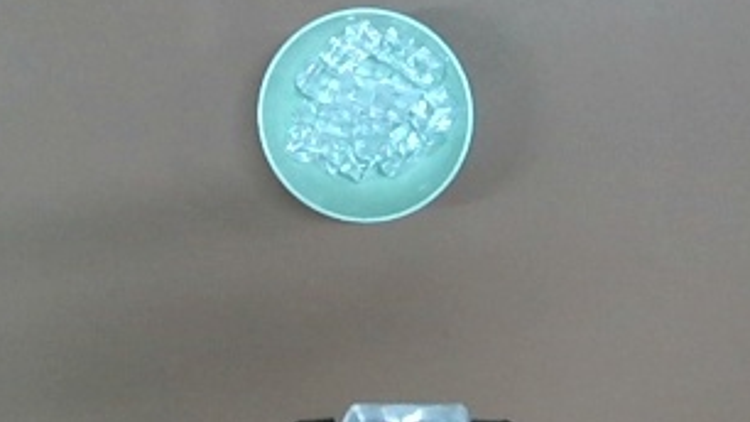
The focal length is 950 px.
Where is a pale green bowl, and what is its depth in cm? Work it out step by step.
Location: (386, 197)
Opposite edges: (365, 8), (365, 222)
Size in the image = 222 - 8 = 214 px
Physical size ≈ 13.6 cm
Distance = focal length × physical size / size in the image = 950 × 13.6 / 214 = 60.4 cm
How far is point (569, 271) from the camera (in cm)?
65.3
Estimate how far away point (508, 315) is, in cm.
65.6
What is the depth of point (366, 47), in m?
0.608
